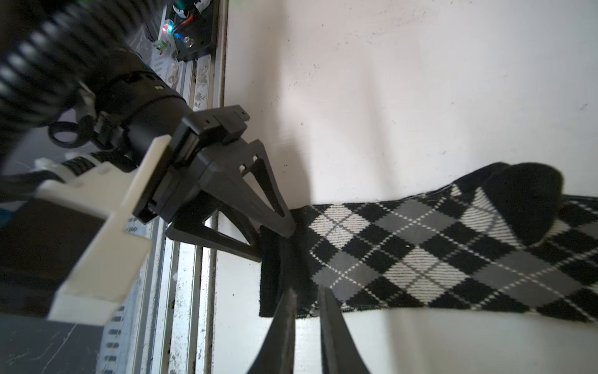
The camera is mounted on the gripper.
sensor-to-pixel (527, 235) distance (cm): 14
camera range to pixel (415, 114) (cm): 19
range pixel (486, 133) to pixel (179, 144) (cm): 23
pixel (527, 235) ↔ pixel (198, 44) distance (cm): 40
